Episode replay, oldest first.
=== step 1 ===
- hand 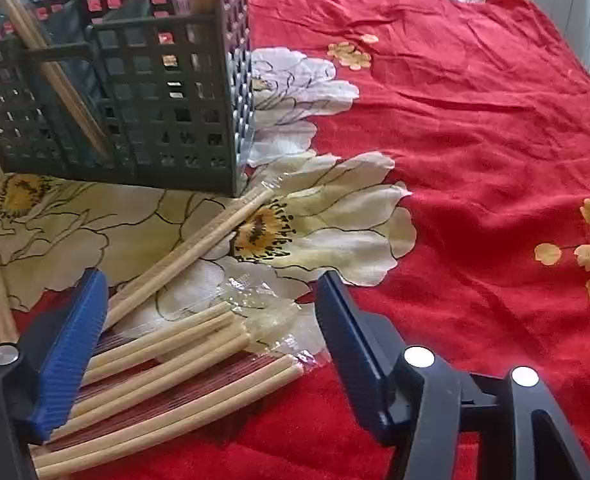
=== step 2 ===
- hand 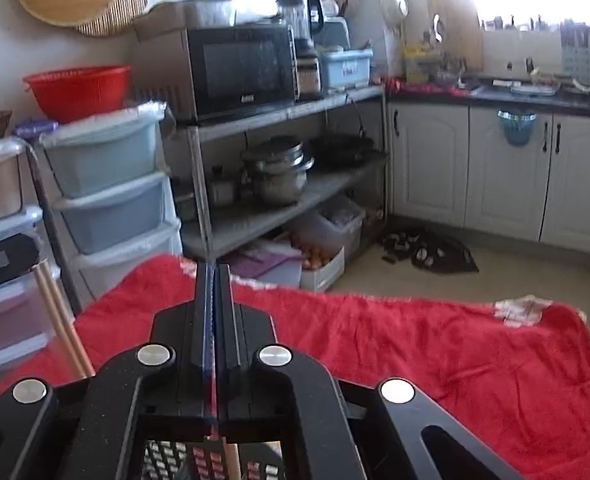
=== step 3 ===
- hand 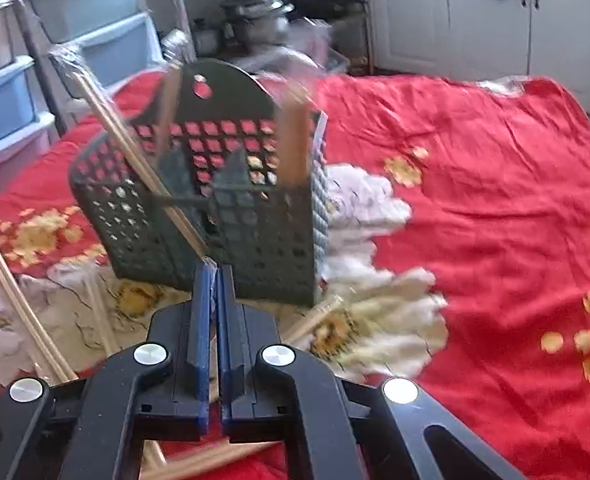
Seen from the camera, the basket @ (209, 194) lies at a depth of 0.229 meters.
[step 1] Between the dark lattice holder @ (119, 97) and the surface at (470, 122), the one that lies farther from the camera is the surface at (470, 122).
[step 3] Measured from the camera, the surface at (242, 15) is 1.209 meters away.
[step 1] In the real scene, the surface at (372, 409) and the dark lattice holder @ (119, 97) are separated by 0.170 meters, point to point.
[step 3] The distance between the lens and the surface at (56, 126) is 0.860 meters.
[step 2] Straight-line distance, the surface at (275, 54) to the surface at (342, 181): 0.649 meters.
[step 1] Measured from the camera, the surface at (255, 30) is 0.340 meters away.
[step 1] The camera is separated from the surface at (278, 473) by 0.129 meters.
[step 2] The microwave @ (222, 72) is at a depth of 1.021 meters.
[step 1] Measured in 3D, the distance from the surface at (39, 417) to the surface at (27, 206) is 0.187 meters.
